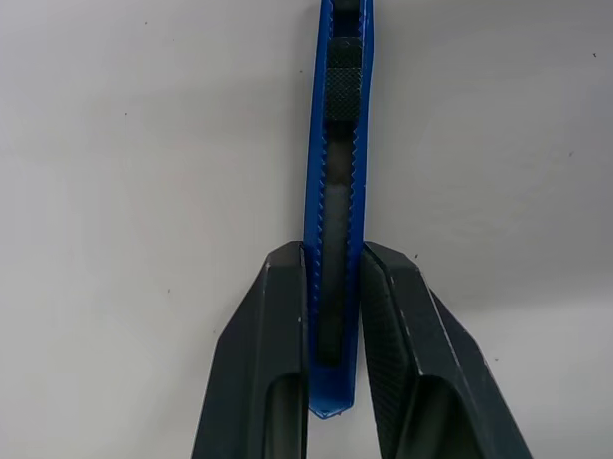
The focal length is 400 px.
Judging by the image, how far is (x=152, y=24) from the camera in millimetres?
125

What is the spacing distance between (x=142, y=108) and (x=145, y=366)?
2.99 inches

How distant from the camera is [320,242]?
0.096m

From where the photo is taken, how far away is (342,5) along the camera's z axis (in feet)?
0.341

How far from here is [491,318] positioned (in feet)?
0.331

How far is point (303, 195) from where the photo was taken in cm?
10.7

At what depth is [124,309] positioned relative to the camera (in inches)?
4.30

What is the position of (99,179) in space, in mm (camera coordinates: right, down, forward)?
(-62, -15, 117)

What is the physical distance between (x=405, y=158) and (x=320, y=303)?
0.046m

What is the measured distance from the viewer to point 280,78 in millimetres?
115

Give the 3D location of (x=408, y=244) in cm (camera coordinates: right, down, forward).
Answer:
(2.7, 0.4, 10.3)

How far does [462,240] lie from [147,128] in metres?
0.096

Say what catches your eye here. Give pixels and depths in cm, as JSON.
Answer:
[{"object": "cutter", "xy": [339, 139], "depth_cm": 9.9}]

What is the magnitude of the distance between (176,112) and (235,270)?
0.052m

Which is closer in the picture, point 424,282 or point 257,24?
point 424,282

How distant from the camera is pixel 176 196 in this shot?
0.113m

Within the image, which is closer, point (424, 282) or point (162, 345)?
point (424, 282)
